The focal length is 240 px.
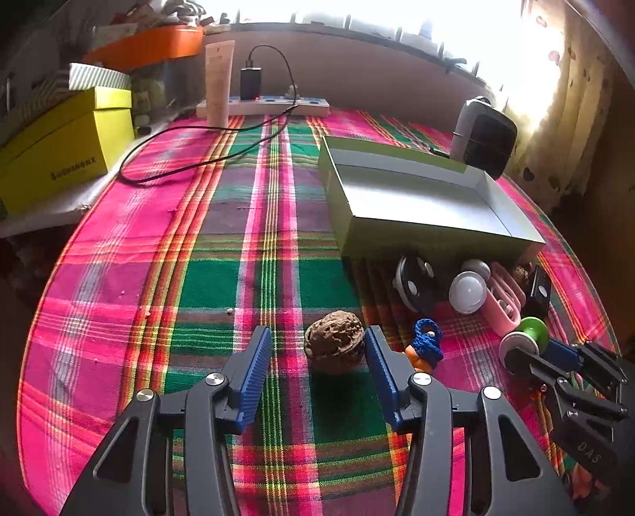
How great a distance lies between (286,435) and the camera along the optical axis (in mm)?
96

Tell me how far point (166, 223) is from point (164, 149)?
177mm

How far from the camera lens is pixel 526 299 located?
0.151m

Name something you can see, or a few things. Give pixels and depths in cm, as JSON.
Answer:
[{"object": "plaid cloth", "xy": [159, 278], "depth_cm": 13.9}, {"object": "walnut", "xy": [334, 347], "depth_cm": 10.5}]

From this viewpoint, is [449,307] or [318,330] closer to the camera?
[318,330]

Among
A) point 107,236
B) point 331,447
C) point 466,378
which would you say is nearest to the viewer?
point 331,447

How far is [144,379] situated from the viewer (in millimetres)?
97

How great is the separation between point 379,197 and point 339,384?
17.7cm

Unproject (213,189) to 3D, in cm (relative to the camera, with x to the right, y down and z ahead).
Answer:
(-9.7, -7.5, 20.6)

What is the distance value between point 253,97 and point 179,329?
444 mm

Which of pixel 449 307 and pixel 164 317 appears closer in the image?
pixel 164 317

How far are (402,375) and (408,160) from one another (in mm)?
261

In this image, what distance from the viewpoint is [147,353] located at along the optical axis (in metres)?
0.107

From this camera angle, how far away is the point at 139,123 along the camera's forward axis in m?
0.334

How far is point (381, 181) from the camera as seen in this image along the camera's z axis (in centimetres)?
24.9

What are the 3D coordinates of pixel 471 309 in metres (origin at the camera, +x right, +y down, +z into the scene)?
(0.103, 0.026, 0.140)

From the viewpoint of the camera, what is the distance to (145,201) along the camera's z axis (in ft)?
0.610

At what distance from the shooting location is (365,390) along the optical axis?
0.377 feet
